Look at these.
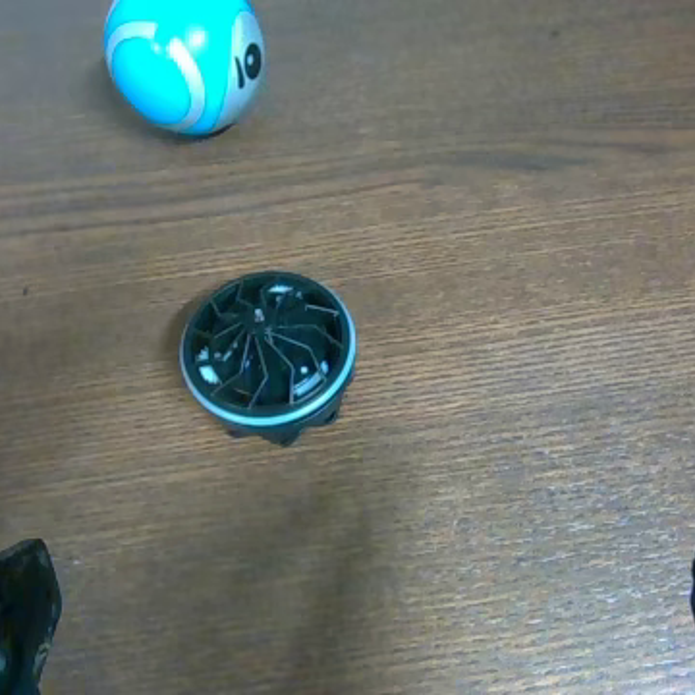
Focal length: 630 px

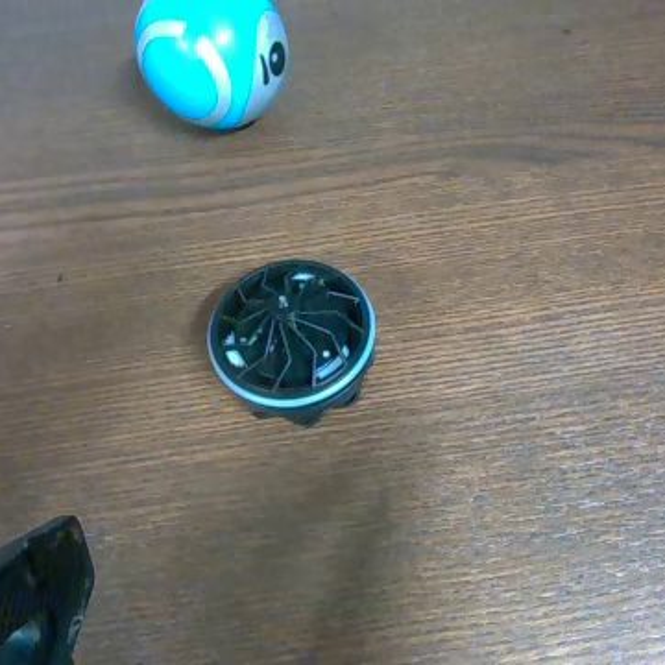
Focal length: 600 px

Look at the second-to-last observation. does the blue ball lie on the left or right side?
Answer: left
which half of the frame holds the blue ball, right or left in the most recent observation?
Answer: left
